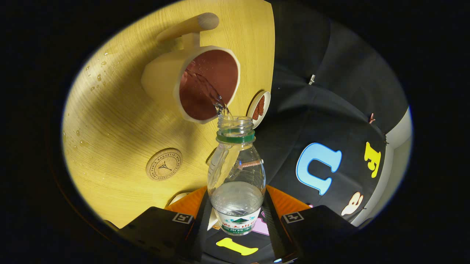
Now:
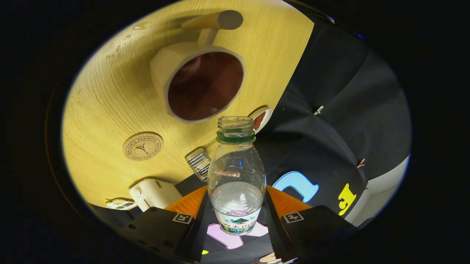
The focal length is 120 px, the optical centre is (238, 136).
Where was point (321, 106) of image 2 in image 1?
[313, 75]
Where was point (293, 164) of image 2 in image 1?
[308, 137]
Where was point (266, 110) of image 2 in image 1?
[263, 93]
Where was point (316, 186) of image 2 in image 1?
[339, 152]
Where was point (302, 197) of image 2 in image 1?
[328, 167]
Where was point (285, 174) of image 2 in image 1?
[305, 148]
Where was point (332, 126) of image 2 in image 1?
[330, 91]
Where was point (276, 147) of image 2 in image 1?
[287, 126]
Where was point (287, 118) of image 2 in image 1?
[286, 95]
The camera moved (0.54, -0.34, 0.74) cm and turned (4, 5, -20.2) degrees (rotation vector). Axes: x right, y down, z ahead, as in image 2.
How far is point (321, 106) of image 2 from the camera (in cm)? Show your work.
In image 1: (313, 75)
Lens distortion: too large to triangulate
Depth ≈ 74.4 cm
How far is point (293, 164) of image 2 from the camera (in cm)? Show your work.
In image 1: (308, 137)
Lens distortion: too large to triangulate
Depth ≈ 68.2 cm
